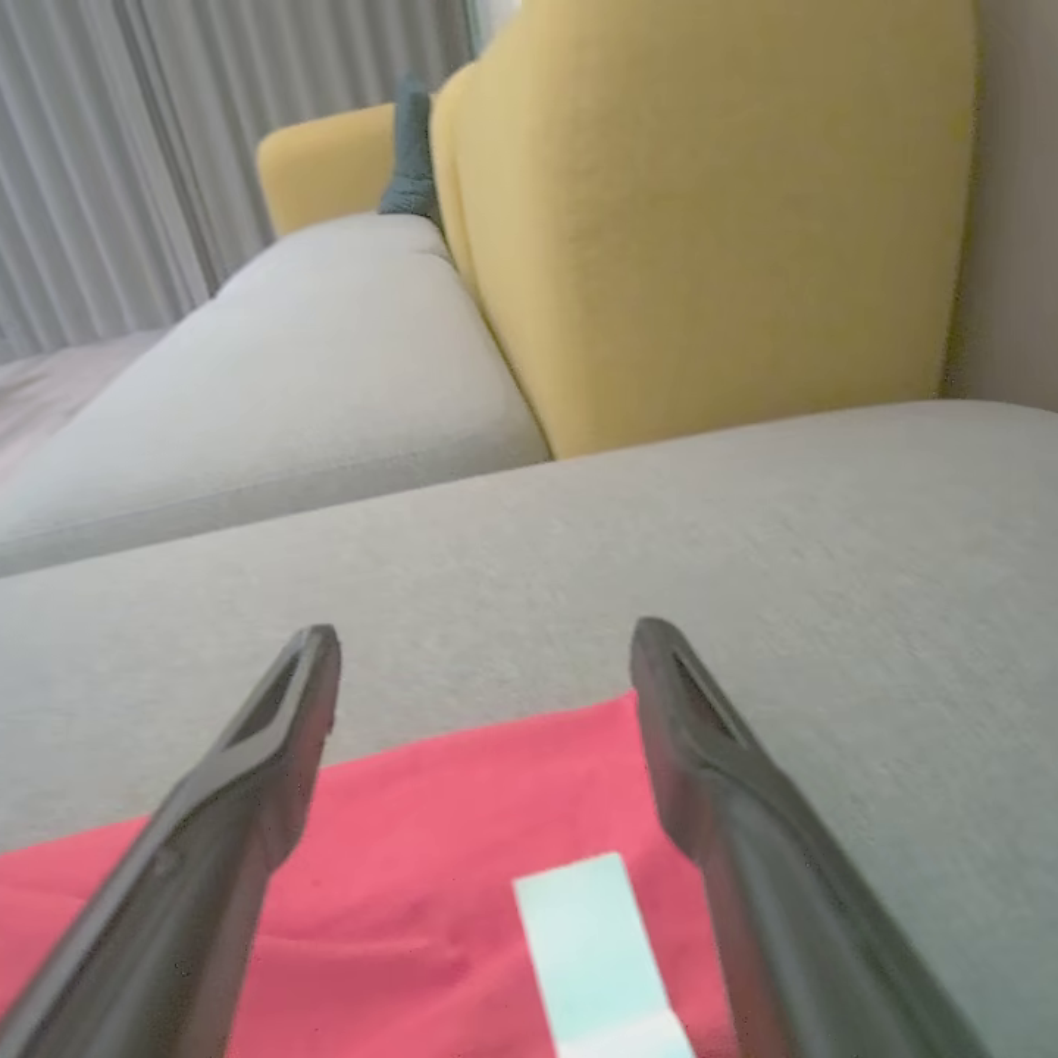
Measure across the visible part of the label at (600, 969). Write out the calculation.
Real size ≈ 2.6 cm
Opposite edges: (539, 988), (653, 953)
Size in pixels = √((653 - 539)² + (988 - 953)²) = 119 px
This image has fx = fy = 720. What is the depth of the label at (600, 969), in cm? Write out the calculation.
Distance = focal length · real size / size in pixels = 720 · 2.6 / 119 = 15.7 cm
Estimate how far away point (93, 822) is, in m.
0.246
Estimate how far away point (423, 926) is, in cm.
18.6
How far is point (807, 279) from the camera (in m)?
0.514
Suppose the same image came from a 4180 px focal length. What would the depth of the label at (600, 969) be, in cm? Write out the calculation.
Distance = focal length · real size / size in pixels = 4180 · 2.6 / 119 = 91.3 cm
